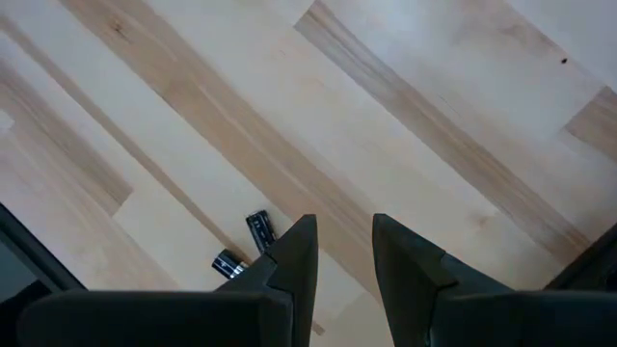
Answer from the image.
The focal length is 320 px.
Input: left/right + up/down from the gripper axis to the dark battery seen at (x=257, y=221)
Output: 45 mm to the left / 39 mm down.
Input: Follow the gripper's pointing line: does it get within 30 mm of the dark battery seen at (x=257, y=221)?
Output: No.
